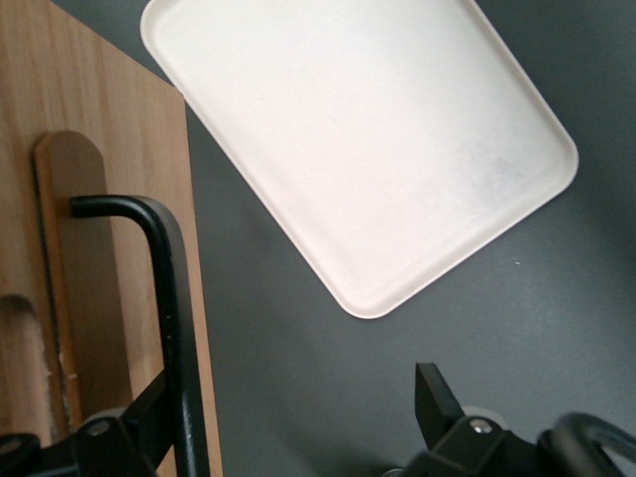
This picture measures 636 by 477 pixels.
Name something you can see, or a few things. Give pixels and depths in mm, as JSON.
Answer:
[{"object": "handle", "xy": [172, 287], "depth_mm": 121}]

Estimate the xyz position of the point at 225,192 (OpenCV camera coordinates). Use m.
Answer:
(-0.100, -0.048, 0.393)

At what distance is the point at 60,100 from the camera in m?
0.133

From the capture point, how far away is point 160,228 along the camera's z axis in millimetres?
123

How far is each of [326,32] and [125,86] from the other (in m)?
0.253

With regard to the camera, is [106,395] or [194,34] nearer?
[106,395]

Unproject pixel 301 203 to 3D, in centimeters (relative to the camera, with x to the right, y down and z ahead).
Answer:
(-2.1, -3.6, 38.7)

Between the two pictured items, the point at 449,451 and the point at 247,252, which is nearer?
the point at 449,451

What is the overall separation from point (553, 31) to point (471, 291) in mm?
257

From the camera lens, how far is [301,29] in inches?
14.51

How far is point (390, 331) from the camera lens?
39.8 cm

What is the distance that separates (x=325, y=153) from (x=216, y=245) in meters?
0.148

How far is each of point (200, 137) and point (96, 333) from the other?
0.291m

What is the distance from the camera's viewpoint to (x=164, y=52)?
37.8cm

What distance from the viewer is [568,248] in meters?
0.375

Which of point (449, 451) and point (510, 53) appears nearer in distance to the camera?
point (449, 451)

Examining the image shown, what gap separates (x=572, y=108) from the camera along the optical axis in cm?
36.0

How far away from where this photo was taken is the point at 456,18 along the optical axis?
1.171ft
